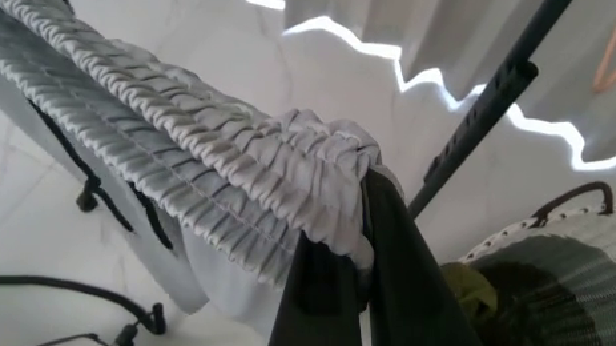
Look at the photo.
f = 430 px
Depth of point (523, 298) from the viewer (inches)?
approximately 40.2 in
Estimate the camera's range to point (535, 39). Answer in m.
approximately 0.431 m
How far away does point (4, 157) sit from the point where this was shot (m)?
approximately 1.170 m
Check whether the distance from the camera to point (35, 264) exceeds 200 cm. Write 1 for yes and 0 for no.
0
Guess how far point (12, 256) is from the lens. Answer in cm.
approximately 104.9 cm
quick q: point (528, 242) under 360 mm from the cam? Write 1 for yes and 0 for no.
0
